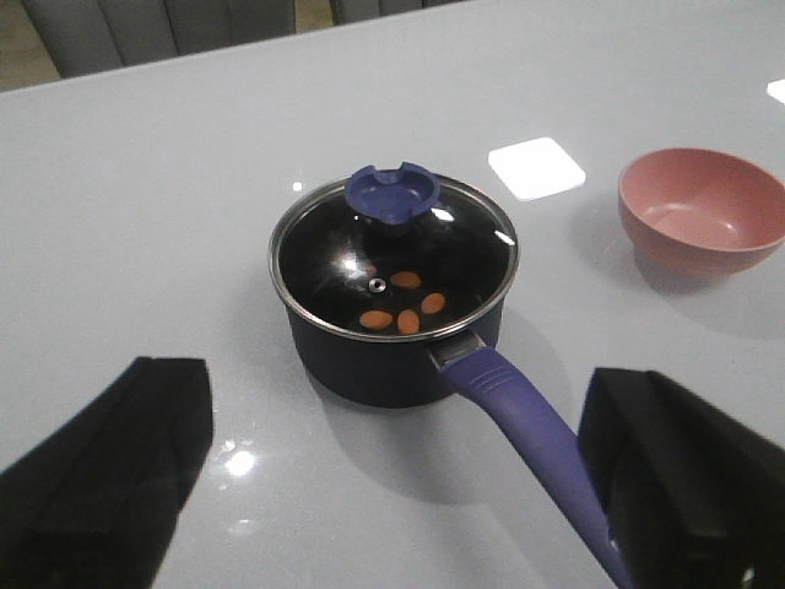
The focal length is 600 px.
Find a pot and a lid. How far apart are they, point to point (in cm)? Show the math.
Pot: pixel (369, 322), depth ~ 37.9 cm
Lid: pixel (390, 279), depth ~ 40.3 cm
Gap across the image ~ 3.0 cm
Depth gap = 40.3 - 37.9 = 2.4 cm
Distance = sqrt(gap across the image**2 + depth gap**2) = sqrt(3.0**2 + 2.4**2) = 3.8 cm
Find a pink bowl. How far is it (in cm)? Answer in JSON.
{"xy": [702, 211], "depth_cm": 52.9}
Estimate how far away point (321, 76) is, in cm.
77.8
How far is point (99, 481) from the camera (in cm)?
7.4
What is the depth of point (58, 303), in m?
0.510
